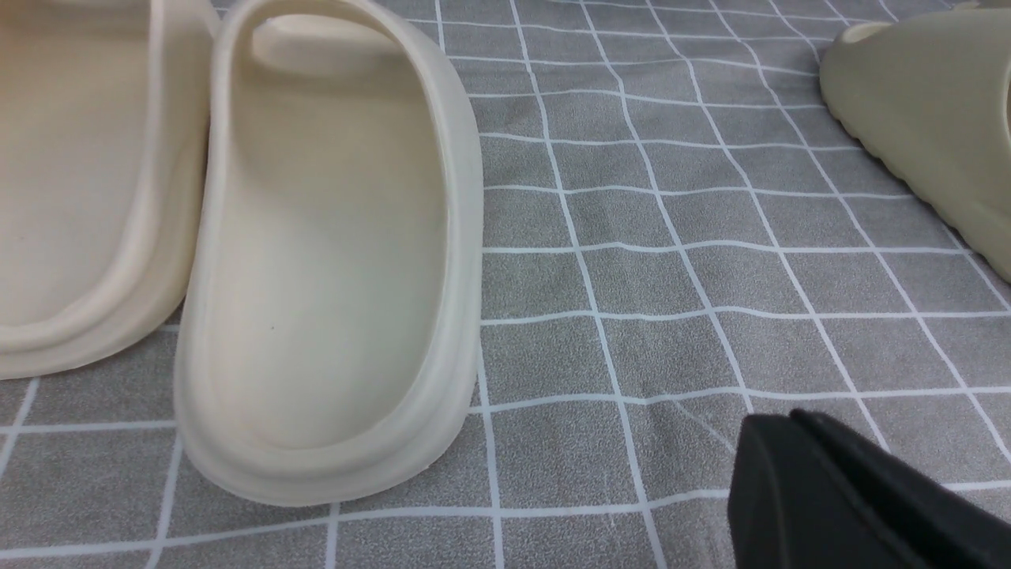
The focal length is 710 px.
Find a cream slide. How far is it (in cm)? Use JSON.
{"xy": [332, 253], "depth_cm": 25.6}
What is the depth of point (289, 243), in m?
0.254
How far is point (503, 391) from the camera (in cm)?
24.5
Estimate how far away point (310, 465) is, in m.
0.184
